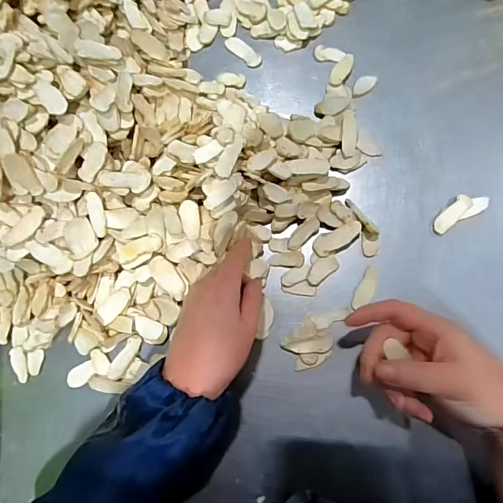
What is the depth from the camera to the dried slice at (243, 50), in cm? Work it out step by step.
Opposite edges: (227, 38), (260, 65)
Actual span parallel to the image plane ≈ 4.6 cm
Span in the image = √((260 - 227)² + (65 - 38)²) = 43 px
Focal length ≈ 400 px
Distance = focal length · actual span / span in the image = 400 · 4.6 / 43 = 42.8 cm
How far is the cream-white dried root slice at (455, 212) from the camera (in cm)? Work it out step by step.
Opposite edges: (434, 231), (470, 197)
Actual span parallel to the image plane ≈ 4.8 cm
Span in the image = √((470 - 434)² + (231 - 197)²) = 50 px
Distance = focal length · actual span / span in the image = 400 · 4.8 / 50 = 38.4 cm
